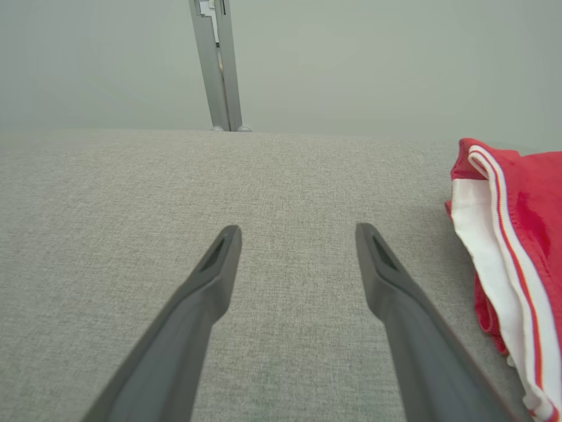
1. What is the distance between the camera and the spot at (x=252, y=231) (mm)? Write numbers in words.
two hundred twenty-five millimetres
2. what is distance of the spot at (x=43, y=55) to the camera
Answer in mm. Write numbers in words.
six hundred twenty-three millimetres
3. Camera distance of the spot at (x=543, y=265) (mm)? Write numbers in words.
one hundred fifty-two millimetres
